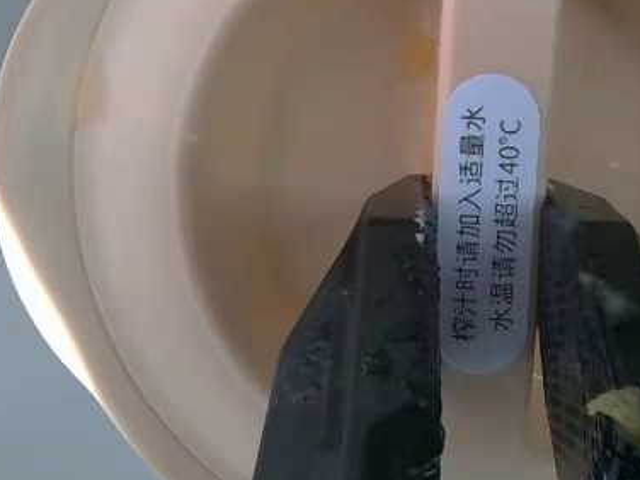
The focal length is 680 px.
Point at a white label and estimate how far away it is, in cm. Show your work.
Pixel: (492, 114)
Endpoints: (481, 373), (491, 76)
Size in pixels = √((491 − 481)² + (373 − 76)²) = 297 px
True size ≈ 4.1 cm
Distance = focal length × true size / size in pixels = 680 × 4.1 / 297 = 9.4 cm
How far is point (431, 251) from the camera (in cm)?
7.8
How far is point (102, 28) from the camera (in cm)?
9.5
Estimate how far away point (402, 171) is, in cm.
11.2
